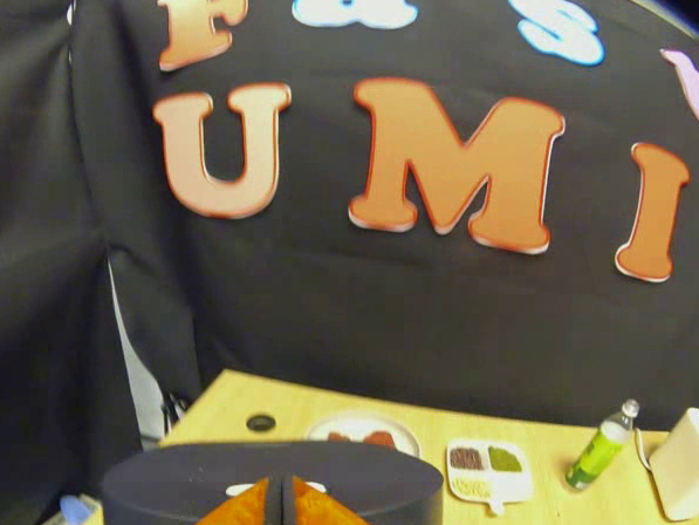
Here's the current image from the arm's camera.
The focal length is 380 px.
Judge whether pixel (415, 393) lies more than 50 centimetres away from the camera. Yes
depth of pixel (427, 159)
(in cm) 60 centimetres
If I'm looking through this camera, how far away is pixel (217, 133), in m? 0.69 metres
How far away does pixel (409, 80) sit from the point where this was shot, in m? 0.57 metres
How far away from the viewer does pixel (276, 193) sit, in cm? 70 centimetres
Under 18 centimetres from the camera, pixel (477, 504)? No
